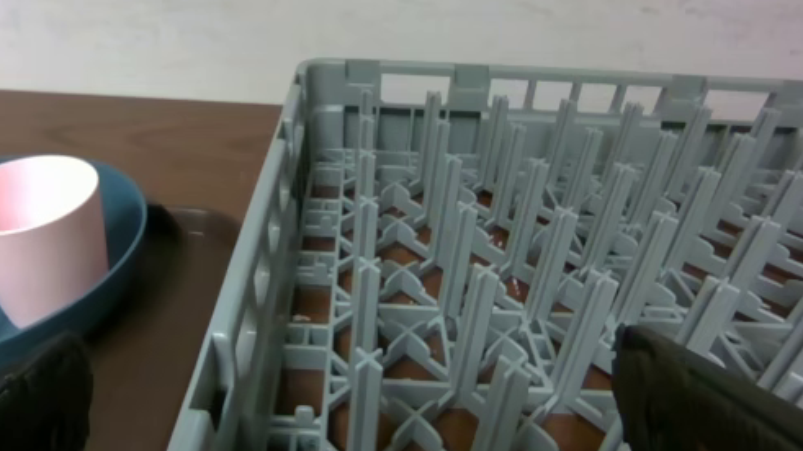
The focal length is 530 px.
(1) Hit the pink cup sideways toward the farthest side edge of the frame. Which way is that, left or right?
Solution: Right
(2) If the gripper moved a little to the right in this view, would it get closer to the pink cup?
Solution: No
